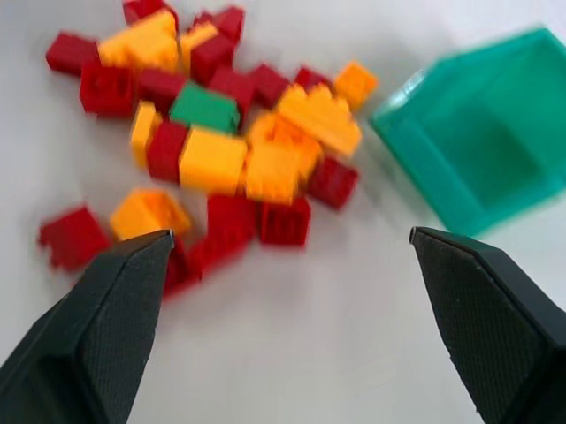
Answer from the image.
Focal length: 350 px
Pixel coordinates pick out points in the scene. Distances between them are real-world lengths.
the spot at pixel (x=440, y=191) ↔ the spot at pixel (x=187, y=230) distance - 0.15 m
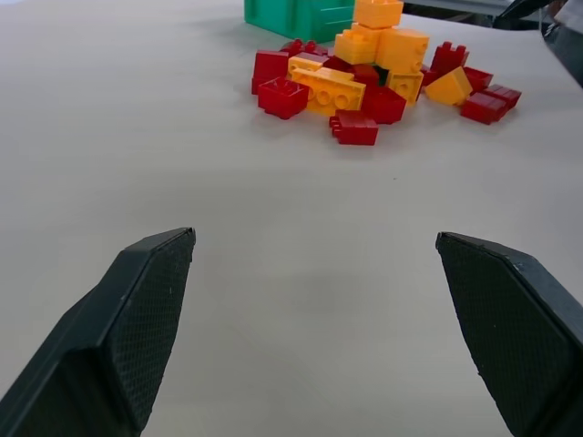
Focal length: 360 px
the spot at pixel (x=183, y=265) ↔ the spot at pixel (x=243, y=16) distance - 0.61 m
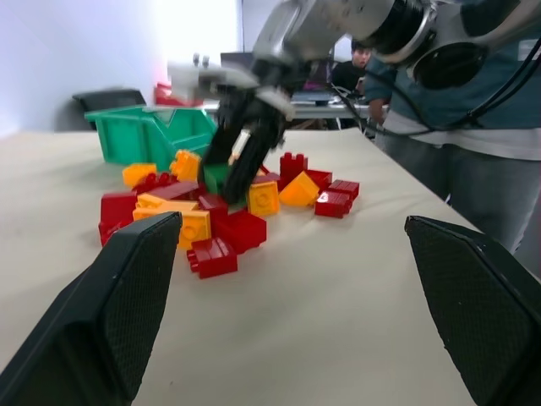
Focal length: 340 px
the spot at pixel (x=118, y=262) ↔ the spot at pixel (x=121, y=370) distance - 0.02 m
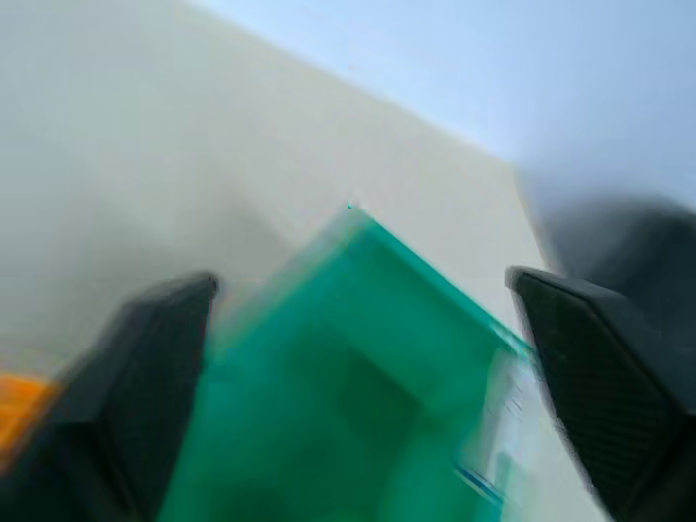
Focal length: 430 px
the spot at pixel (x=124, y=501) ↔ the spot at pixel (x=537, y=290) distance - 0.08 m
